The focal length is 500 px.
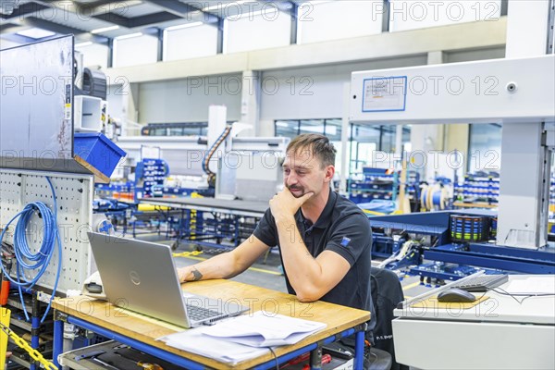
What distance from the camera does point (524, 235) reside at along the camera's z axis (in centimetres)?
272

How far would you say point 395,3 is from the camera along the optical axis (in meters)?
10.4

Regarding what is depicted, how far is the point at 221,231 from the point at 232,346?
6.04 meters

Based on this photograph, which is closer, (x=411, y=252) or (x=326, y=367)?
(x=326, y=367)

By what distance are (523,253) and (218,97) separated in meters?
11.6

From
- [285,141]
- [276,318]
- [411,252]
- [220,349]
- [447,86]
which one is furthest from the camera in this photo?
[285,141]

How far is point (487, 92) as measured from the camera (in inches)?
101

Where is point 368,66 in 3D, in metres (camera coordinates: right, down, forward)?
(2.01, -2.62, 10.95)

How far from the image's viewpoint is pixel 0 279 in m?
2.62

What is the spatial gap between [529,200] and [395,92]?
0.94 metres

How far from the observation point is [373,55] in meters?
10.5

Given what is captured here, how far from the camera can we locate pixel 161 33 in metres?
13.8

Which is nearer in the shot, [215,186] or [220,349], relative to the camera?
[220,349]

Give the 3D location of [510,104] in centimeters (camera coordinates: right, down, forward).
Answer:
(117, -40, 250)

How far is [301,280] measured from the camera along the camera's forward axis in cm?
169

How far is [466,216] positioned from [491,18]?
24.8 ft

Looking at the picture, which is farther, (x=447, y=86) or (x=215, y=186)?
(x=215, y=186)

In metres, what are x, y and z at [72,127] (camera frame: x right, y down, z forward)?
(-0.88, -0.25, 2.14)

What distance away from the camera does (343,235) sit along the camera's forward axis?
184 cm

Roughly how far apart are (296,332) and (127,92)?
14356 millimetres

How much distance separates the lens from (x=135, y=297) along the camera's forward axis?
5.03 feet

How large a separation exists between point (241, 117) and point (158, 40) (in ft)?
12.3

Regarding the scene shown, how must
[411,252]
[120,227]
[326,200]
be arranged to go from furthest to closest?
[120,227], [411,252], [326,200]
